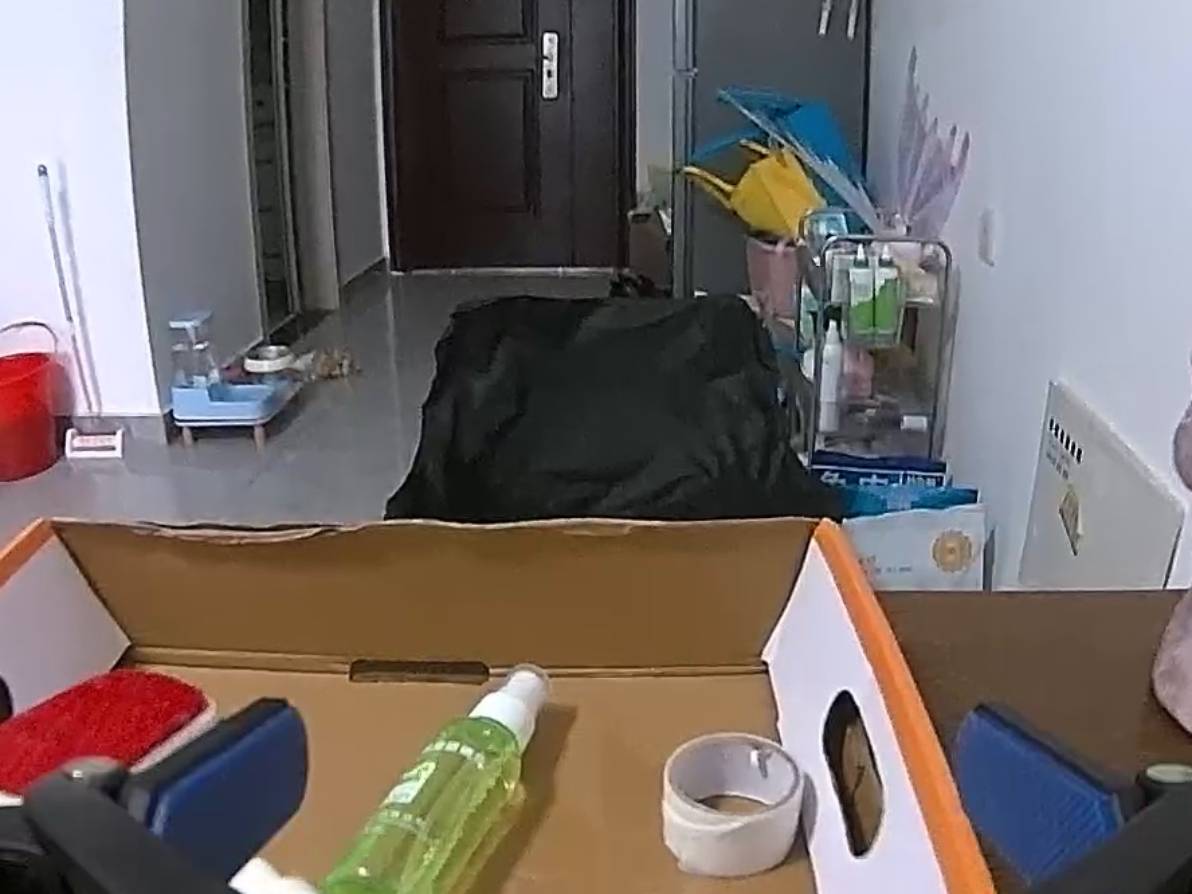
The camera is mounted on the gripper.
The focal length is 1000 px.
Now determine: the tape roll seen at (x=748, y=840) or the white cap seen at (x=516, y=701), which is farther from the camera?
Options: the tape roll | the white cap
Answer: the white cap
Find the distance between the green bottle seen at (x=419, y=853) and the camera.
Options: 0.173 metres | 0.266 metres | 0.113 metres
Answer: 0.266 metres
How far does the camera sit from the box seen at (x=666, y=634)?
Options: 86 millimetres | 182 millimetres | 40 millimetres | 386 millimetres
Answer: 386 millimetres
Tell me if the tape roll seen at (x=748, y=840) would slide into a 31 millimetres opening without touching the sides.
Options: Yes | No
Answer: No
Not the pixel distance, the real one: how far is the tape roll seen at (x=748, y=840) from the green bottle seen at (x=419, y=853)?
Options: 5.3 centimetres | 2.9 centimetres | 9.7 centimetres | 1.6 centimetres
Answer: 9.7 centimetres
